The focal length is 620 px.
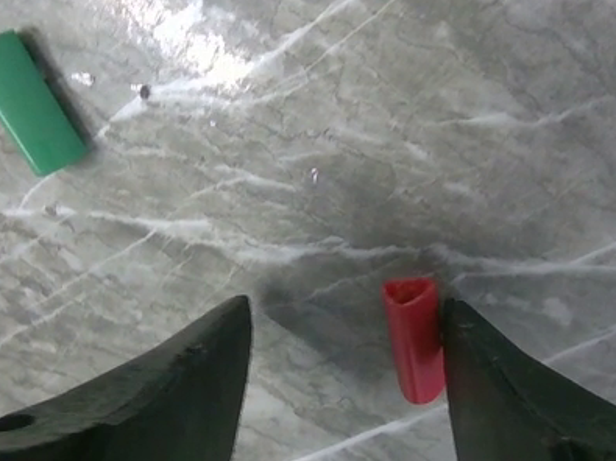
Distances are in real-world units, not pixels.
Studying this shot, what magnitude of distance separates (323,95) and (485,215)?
0.045m

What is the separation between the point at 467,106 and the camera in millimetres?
125

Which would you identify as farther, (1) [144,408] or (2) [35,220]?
(2) [35,220]

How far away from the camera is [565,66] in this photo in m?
0.117

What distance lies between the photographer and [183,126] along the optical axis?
142 millimetres

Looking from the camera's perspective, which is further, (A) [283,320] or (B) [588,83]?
(A) [283,320]

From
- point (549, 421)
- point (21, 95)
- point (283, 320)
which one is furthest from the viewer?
point (283, 320)

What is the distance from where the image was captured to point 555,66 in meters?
0.118

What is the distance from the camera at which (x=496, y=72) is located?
0.396 feet

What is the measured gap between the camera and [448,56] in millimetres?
122

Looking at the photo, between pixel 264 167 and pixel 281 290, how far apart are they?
0.108 feet

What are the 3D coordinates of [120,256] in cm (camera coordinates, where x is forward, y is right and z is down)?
(16.3, -4.8, 0.7)

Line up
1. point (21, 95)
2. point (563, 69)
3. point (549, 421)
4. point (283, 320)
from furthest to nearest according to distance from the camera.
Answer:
point (283, 320), point (21, 95), point (563, 69), point (549, 421)

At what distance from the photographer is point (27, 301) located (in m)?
0.177

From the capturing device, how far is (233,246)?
6.05 inches

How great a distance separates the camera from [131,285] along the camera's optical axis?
0.545ft

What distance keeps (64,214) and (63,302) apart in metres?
0.028

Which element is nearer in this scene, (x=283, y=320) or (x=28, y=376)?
(x=283, y=320)

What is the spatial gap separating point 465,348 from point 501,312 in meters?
0.038

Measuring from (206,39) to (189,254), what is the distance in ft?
0.176

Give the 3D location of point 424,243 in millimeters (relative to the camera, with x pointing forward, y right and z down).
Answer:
(141, 27, 3)

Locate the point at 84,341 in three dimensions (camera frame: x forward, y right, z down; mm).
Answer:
(179, -63, 32)

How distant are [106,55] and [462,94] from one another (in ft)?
0.255
